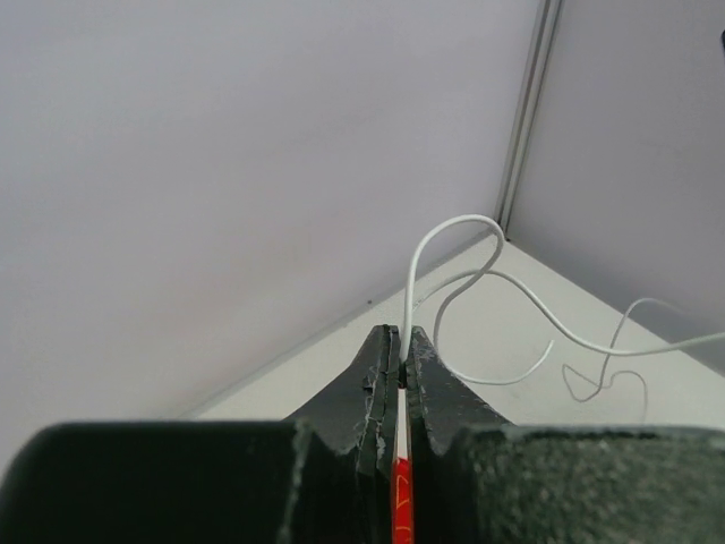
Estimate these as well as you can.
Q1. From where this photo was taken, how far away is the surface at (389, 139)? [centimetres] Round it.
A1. 69 cm.

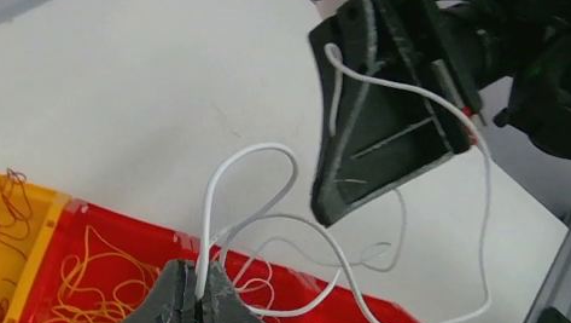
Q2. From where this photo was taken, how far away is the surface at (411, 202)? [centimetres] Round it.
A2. 71 cm.

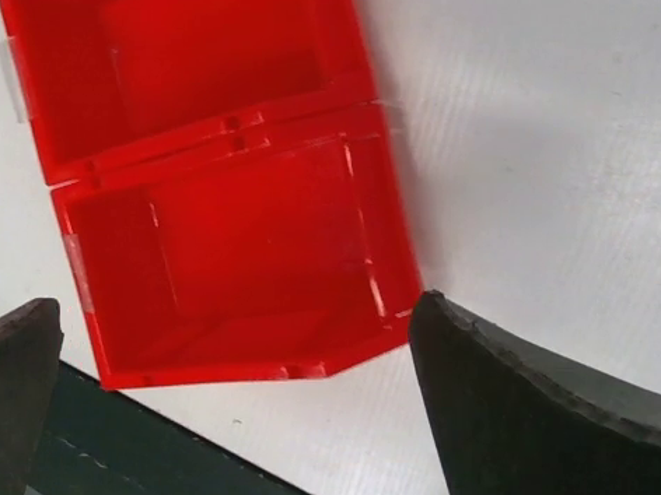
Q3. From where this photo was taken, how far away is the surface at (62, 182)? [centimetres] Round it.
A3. 32 cm.

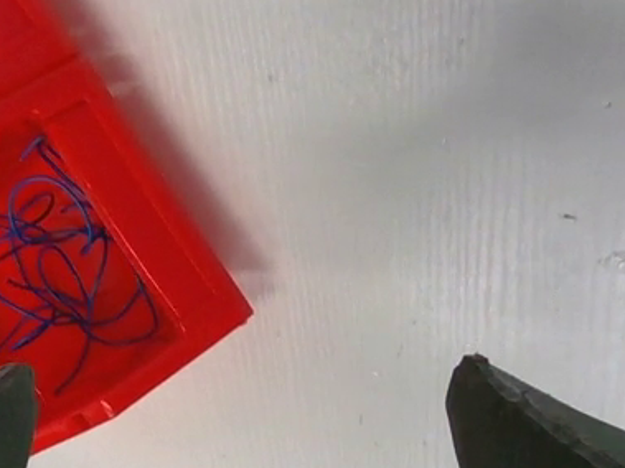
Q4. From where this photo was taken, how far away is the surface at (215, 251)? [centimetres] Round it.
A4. 30 cm.

